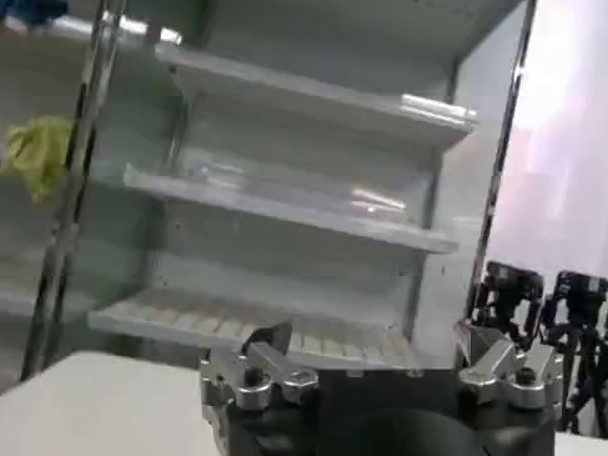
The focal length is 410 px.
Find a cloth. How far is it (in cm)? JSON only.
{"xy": [33, 163], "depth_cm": 97.5}
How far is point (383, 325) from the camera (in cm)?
147.3
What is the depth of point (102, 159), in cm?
96.8
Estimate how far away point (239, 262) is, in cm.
141.5
